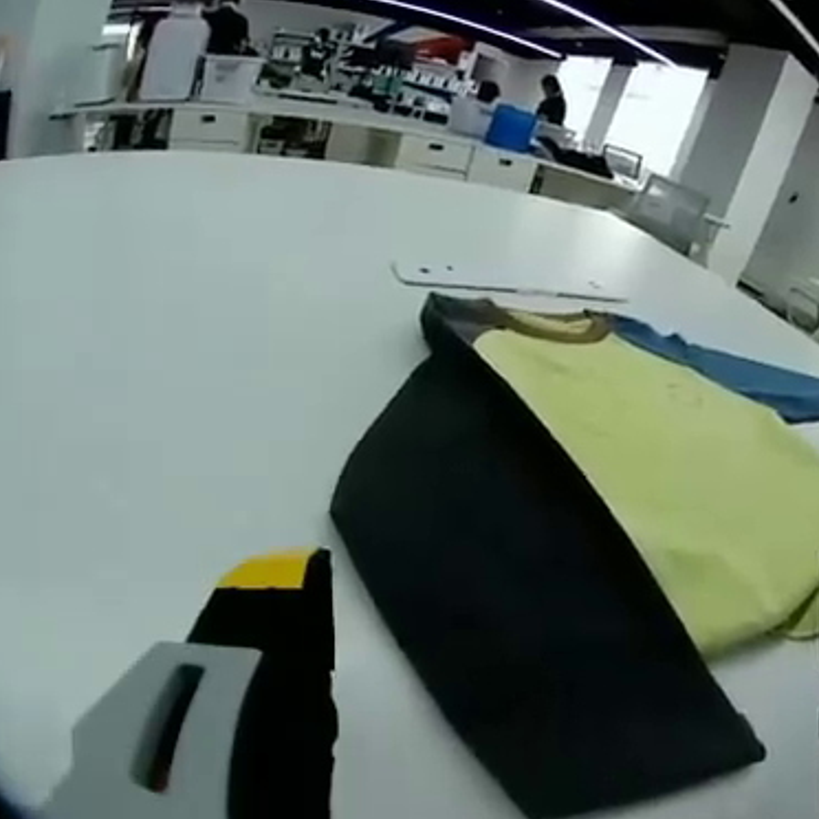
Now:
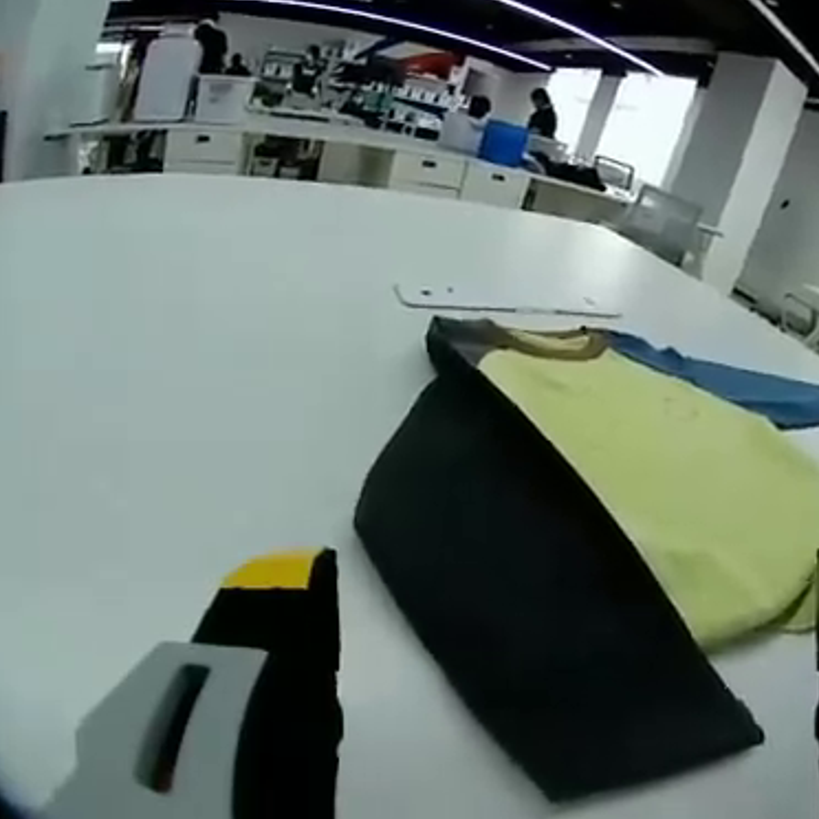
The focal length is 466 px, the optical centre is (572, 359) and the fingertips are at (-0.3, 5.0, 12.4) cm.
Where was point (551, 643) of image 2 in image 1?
[539, 646]
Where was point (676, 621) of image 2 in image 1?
[675, 624]
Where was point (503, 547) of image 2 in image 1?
[491, 537]
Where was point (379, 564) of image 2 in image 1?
[354, 551]
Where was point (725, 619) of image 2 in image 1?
[729, 626]
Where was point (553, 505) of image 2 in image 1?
[548, 494]
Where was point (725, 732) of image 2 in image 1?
[724, 746]
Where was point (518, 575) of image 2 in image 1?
[506, 569]
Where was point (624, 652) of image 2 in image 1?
[618, 657]
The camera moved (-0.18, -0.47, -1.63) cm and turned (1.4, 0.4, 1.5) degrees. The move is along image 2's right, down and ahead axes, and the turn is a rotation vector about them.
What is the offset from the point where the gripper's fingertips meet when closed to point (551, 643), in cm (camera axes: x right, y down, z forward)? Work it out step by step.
Match in image 1: (539, 646)
Lens distortion: too large to triangulate
Estimated depth ≈ 16.0 cm
Right of the camera ≈ -0.9 cm
Down from the camera ≈ 11.3 cm
Offset = (right, down, depth) - fingertips = (-0.9, 11.3, 16.0) - (-0.3, 5.0, 12.4) = (-0.6, 6.3, 3.6) cm
If I closed now, would that point be between the fingertips? no
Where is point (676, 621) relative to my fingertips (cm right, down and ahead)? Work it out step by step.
Match in image 1: (675, 624)
Lens distortion: too large to triangulate
Estimated depth ≈ 18.1 cm
Right of the camera ≈ 4.7 cm
Down from the camera ≈ 11.8 cm
Offset = (right, down, depth) - fingertips = (4.7, 11.8, 18.1) - (-0.3, 5.0, 12.4) = (5.0, 6.8, 5.7) cm
If I closed now, would that point be between the fingertips? no
